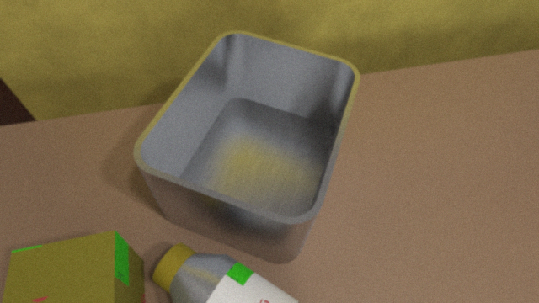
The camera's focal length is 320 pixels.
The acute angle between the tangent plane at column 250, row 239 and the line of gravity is 0 deg.
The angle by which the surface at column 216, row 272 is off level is 19 deg.
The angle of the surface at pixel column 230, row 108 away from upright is 90 deg.
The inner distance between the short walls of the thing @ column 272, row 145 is 14.3cm.
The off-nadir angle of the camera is 35 deg.
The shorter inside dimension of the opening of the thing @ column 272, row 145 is 11.5cm.
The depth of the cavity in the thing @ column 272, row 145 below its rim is 7.8cm.
